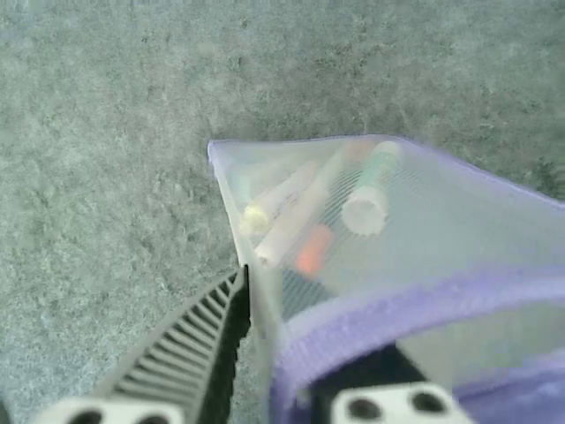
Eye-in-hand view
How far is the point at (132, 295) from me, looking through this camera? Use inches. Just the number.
10.8
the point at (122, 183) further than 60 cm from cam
No
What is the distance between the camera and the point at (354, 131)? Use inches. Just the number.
11.1
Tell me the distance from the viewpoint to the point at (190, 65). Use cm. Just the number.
27.7
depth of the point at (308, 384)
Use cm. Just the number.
8.5
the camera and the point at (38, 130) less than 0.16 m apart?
No
